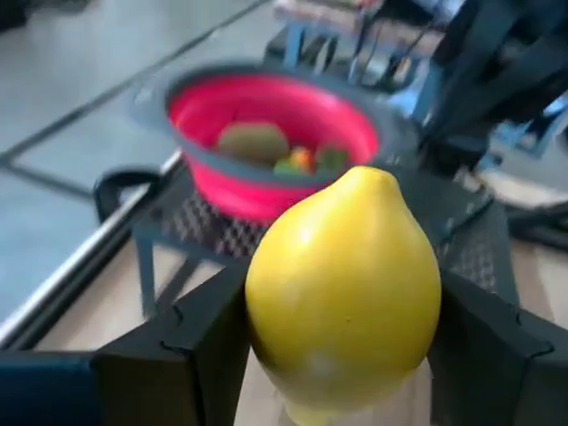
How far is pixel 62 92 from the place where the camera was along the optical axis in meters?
2.36

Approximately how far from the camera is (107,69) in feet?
8.76

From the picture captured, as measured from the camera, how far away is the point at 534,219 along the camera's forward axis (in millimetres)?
558

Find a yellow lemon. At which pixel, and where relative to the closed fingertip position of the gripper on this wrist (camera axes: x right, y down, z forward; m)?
(342, 278), offset (-0.003, -0.007, -0.033)

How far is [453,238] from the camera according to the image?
13.95 inches

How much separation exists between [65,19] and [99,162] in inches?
81.69

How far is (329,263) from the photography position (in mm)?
77

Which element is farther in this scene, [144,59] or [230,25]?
[230,25]

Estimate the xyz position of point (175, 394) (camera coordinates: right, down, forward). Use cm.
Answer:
(-1.6, 2.7, 5.6)

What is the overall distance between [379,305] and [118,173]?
0.49m

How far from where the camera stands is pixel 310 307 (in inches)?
3.00

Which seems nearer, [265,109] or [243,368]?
[243,368]

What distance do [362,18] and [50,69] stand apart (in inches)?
85.16

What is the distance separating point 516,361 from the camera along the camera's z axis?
0.199ft

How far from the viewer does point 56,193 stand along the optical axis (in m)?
1.71

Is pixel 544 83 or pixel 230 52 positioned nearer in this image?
pixel 544 83

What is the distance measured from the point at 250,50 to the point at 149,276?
3.25 m

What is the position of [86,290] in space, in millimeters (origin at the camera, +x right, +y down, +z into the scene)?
(-211, 83, 417)
